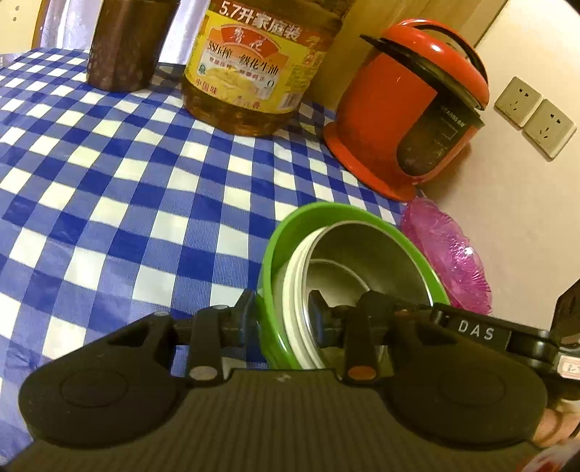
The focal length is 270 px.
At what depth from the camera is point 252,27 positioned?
220 millimetres

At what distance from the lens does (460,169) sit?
43.9cm

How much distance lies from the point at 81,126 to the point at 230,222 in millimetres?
206

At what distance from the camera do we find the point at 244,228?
0.238 meters

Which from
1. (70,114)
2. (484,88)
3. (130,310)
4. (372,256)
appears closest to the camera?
(130,310)

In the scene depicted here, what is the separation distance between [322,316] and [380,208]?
29.9 centimetres

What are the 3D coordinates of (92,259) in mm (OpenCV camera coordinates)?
(-135, 21, 157)

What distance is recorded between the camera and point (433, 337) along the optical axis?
77 mm

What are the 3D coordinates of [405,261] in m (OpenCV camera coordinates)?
(0.086, 0.022, 0.176)

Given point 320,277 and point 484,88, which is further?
point 484,88

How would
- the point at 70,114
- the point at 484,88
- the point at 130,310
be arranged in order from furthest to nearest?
the point at 484,88
the point at 70,114
the point at 130,310

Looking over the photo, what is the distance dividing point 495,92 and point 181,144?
565 millimetres

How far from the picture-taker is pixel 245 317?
10.6cm

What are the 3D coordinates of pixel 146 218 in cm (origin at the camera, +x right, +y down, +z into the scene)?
(-11.0, -1.0, 19.9)

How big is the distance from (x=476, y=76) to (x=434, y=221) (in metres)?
0.223

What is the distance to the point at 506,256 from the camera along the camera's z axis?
1.081ft

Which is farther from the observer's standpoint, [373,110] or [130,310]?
[373,110]

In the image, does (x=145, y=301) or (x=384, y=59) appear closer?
(x=145, y=301)

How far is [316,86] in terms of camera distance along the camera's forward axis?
47.2 cm

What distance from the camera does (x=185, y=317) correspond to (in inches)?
6.52

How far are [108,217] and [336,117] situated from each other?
367 millimetres

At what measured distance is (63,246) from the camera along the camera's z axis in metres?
0.148

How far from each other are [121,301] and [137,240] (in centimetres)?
5.2
